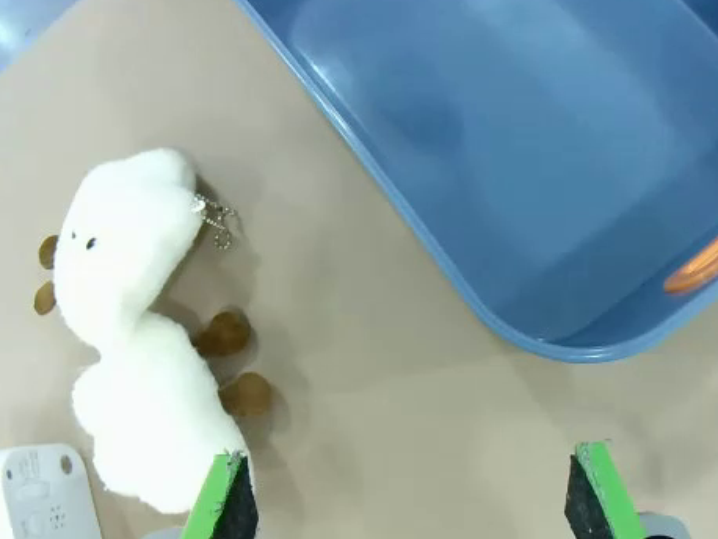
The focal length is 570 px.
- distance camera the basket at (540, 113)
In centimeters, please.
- About 25.1 cm.
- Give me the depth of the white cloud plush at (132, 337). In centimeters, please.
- It's 22.7 cm away.
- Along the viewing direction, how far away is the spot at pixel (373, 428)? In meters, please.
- Roughly 0.234 m from the viewpoint.
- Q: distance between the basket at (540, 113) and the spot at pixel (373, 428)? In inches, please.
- About 6.4 in, straight-line.
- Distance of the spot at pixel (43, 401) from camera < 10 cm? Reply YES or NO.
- NO
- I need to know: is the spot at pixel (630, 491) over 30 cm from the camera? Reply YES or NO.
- NO
